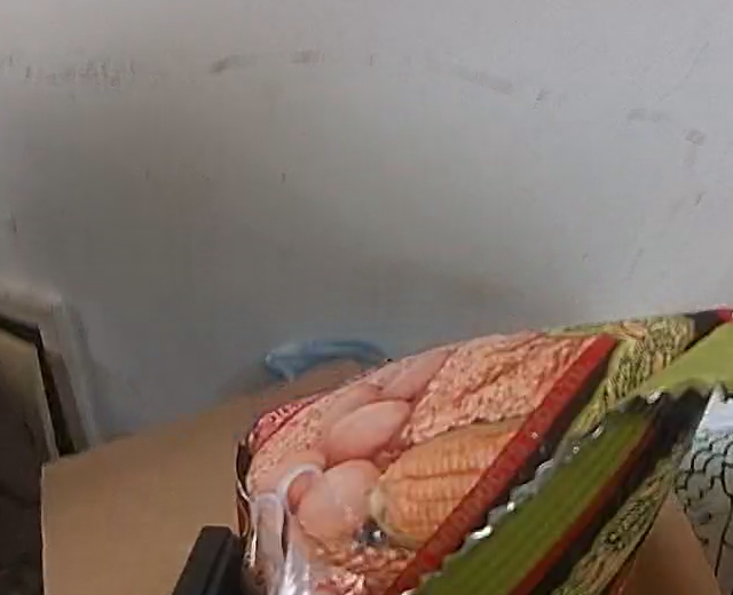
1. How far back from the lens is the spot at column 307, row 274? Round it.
I'd say 59 cm.
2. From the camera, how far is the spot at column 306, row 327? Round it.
Around 61 cm.
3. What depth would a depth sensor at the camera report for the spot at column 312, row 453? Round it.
I'd estimate 9 cm.
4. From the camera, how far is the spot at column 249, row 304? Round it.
Roughly 63 cm from the viewpoint.
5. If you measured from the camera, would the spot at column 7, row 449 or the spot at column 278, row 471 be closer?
Going with the spot at column 278, row 471.
